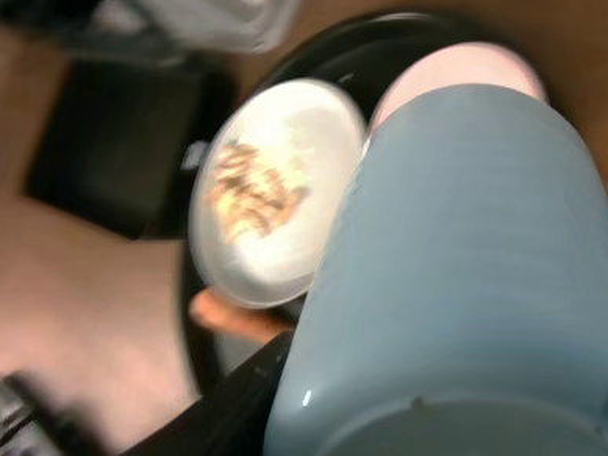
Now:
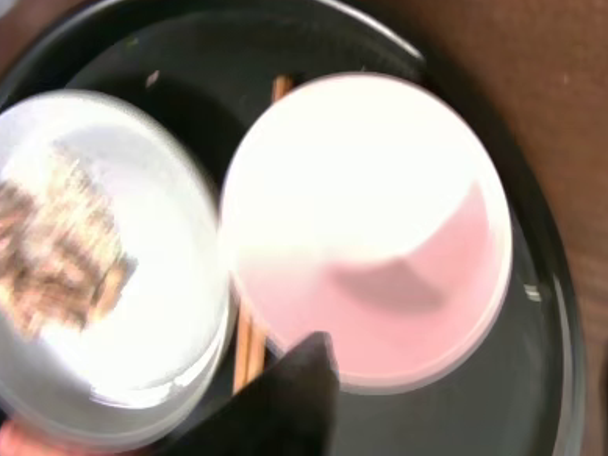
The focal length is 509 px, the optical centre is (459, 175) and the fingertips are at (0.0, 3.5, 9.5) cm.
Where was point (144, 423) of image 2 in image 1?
[285, 294]
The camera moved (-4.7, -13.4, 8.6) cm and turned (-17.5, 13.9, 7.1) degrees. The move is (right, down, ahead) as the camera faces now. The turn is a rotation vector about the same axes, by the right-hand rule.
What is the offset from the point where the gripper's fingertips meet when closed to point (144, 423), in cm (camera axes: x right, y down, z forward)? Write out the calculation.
Match in image 1: (285, 294)
Lens distortion: small
With the camera's turn undone = (285, 294) rotated by (17.5, -13.9, -7.1) degrees = (148, 171)
Shift in y = 171 - 423 = -252 px
Pixels from centre = 171 - 175 = -4 px
Depth = (focal length · move down - pixels from centre · move ahead) / shift = (509 · (-13.4) - (-4) · 8.6) / (-252) = (-6820.6 - (-34.4)) / (-252) = -6786.2 / (-252) = 26.9 cm
Right of the camera ≈ -16.9 cm
Down from the camera ≈ 13.3 cm
From the fingertips = (right, down, depth) - fingertips = (-16.9, 13.3, 26.9) - (0.0, 3.5, 9.5) = (-16.9, 9.8, 17.4) cm
If I closed now, would that point be between the fingertips? no
